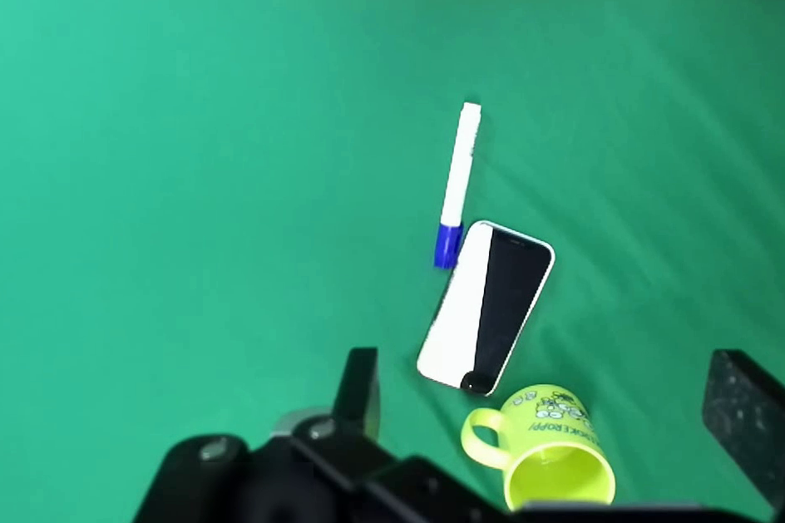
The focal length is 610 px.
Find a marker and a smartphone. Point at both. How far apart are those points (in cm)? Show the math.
Marker: pixel (449, 234), depth ~ 49.6 cm
Smartphone: pixel (505, 263), depth ~ 50.8 cm
Difference across the image ~ 5.2 cm
Depth difference = 50.8 - 49.6 = 1.2 cm
Total distance = sqrt(difference across the image**2 + depth difference**2) = sqrt(5.2**2 + 1.2**2) = 5.3 cm
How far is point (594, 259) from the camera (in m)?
0.509
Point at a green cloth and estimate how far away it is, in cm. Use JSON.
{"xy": [175, 153], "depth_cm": 48.6}
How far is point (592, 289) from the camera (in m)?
0.518
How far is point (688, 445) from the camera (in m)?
0.569
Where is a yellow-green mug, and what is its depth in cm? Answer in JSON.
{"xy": [526, 426], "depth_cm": 50.0}
